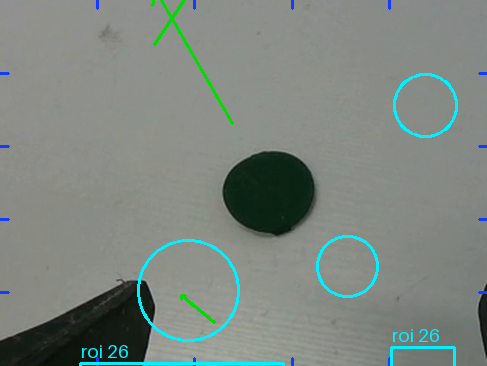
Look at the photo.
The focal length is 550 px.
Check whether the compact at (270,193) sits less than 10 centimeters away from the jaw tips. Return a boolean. False
